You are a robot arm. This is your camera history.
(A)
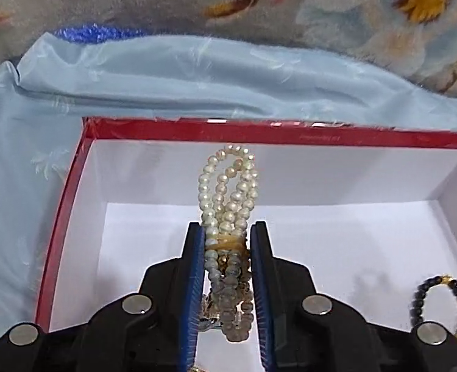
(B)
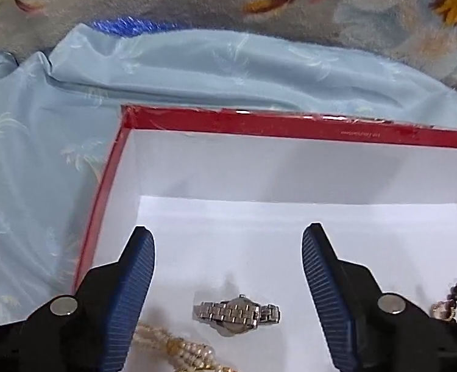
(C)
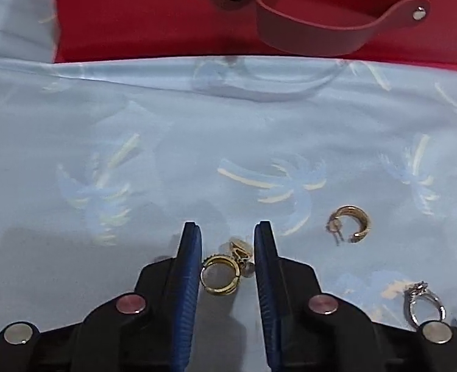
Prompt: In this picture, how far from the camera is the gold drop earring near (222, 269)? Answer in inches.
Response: about 5.6 inches

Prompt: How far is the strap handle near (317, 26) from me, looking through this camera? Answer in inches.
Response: about 6.2 inches

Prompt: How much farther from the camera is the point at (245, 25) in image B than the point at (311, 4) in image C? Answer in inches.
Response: 6.5 inches

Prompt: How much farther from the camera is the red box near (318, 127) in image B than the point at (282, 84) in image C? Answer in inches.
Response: 1.5 inches

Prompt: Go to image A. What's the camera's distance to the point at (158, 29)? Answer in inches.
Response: about 14.3 inches

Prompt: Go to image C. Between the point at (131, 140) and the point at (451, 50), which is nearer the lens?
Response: the point at (131, 140)

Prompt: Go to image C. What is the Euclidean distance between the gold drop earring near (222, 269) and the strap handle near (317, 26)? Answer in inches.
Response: about 4.5 inches

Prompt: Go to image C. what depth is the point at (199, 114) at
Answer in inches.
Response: about 7.2 inches

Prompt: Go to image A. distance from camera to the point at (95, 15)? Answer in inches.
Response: about 13.4 inches

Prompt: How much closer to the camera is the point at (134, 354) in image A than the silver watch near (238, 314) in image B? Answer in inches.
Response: 5.8 inches

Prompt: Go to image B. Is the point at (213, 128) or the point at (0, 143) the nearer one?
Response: the point at (213, 128)

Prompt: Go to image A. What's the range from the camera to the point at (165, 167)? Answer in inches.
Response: about 10.6 inches

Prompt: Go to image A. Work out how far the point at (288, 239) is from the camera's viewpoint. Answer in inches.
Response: about 11.6 inches

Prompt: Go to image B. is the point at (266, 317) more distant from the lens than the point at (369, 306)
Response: yes

